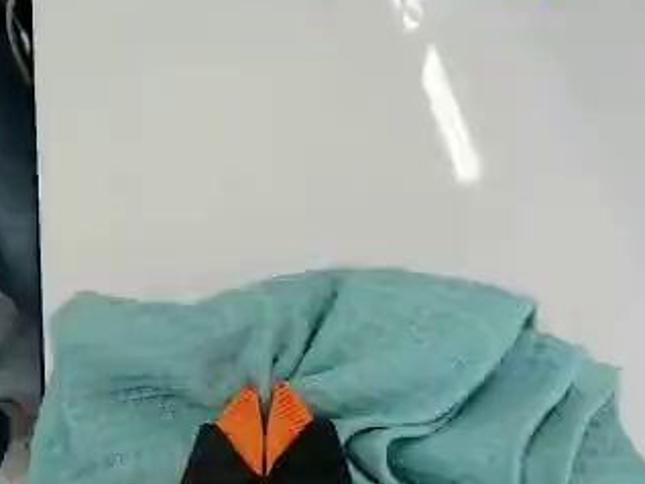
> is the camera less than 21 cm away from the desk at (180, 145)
no
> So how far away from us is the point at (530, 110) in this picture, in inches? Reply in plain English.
Seen from the camera, the point at (530, 110) lies at a depth of 11.1 in.
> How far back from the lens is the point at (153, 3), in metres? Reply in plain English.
From where the picture was taken, the point at (153, 3) is about 0.323 m away.
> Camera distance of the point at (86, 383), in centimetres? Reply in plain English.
The point at (86, 383) appears at a camera distance of 19.1 cm.
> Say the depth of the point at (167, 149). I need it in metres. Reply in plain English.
Looking through the camera, the point at (167, 149) is about 0.268 m away.
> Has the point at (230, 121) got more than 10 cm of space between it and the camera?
yes
